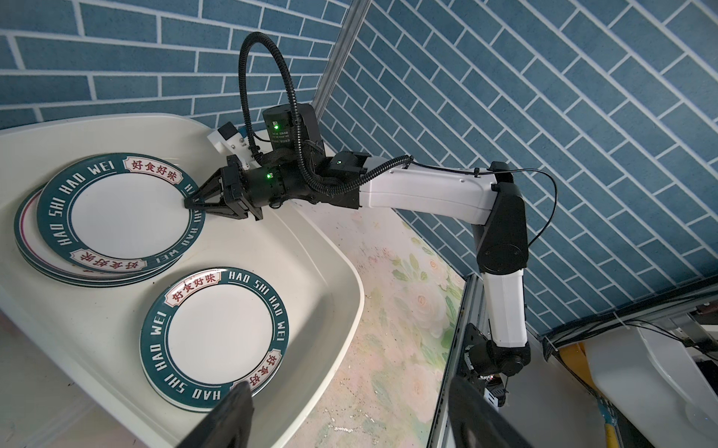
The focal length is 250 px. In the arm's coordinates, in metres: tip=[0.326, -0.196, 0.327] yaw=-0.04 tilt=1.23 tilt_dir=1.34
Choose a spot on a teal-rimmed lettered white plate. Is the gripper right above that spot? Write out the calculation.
Teal-rimmed lettered white plate: at (215, 327)
Where the gripper would land: below the picture
Error right in the picture ≈ -0.051 m
Error up in the picture ≈ 0.132 m
Picture right, in the arm's axes = (cos(yaw), sin(yaw)) = (cos(-0.04), sin(-0.04)) = (0.999, -0.040)
Picture up, in the arm's axes = (-sin(yaw), cos(yaw)) = (0.040, 0.999)
Move = error right * picture right + error up * picture up = -0.051 * (0.999, -0.040) + 0.132 * (0.040, 0.999) = (-0.046, 0.134) m
Goal = tip + move = (0.326, -0.196) + (-0.046, 0.134) = (0.280, -0.062) m
Distance to move = sqrt((-0.046)^2 + 0.134^2) = 0.142 m
Lined up (within 0.02 m)? 0.142 >= 0.02, so no
